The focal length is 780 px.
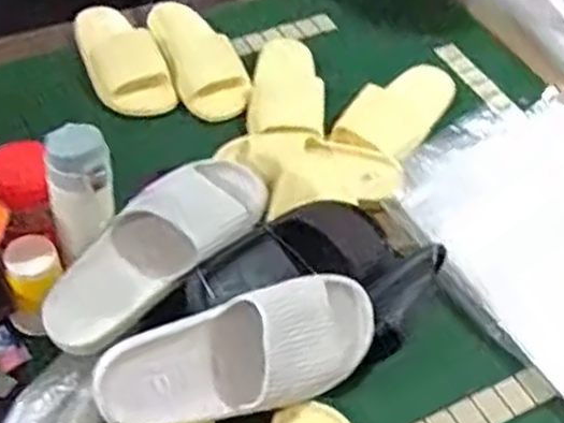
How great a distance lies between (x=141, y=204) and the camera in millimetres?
807

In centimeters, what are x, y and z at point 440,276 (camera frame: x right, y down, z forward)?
(17.8, 7.3, 88.9)

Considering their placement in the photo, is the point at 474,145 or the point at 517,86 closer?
the point at 474,145

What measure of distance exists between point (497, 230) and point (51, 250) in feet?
1.780

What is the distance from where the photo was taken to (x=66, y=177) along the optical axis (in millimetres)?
759

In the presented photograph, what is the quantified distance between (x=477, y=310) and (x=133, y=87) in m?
0.557

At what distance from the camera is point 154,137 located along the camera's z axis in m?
1.113

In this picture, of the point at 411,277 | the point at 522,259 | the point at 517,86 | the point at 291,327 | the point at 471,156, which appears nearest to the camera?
the point at 291,327

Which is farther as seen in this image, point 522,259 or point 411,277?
point 522,259

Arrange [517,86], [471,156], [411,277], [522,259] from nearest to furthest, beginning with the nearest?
[411,277] → [522,259] → [471,156] → [517,86]

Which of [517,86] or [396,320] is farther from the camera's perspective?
[517,86]

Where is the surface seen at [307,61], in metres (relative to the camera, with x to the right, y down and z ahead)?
(0.037, -0.215, 1.125)

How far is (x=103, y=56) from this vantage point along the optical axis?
1.106m

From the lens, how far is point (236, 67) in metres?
1.136

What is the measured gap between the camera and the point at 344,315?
2.471ft

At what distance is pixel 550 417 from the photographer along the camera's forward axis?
0.850 metres

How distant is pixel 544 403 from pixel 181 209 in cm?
44.7

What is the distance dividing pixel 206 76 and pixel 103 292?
437 mm

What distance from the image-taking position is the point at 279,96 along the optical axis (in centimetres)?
108.7

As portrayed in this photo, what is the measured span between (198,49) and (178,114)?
0.325 feet

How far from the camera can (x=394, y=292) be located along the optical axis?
0.826 meters

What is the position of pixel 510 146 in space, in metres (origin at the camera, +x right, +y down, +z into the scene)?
(0.319, -0.091, 1.113)

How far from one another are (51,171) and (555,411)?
0.588 meters
